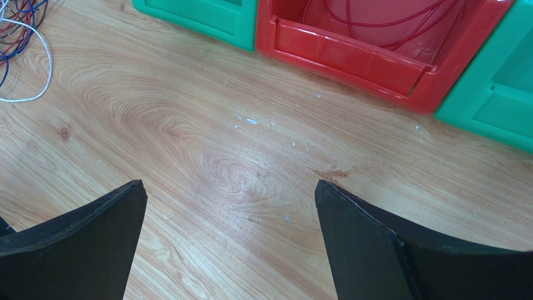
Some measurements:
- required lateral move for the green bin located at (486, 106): Right.
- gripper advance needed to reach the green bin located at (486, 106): 34 mm.
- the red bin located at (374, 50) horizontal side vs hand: Right.
